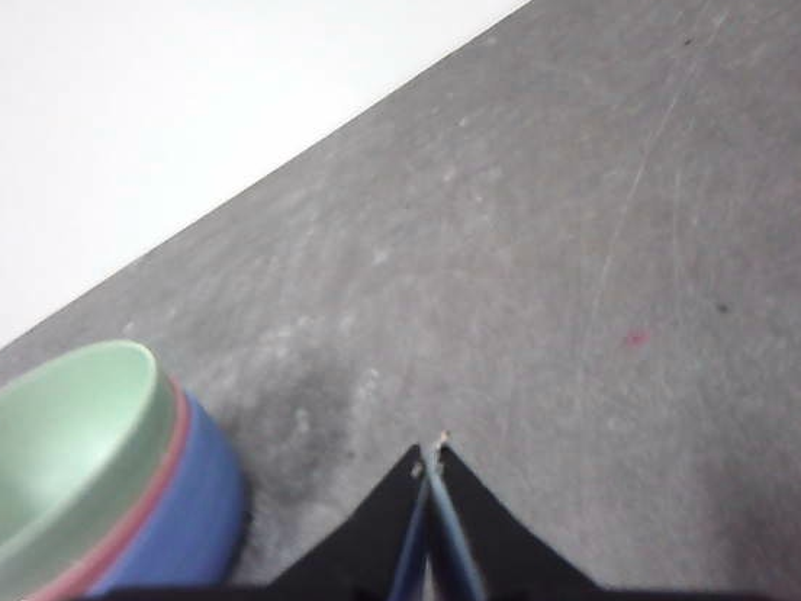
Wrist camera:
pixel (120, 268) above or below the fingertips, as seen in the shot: Above
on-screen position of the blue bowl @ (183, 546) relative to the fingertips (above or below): Below
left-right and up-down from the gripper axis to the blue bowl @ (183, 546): Left 10.8 cm, down 11.9 cm
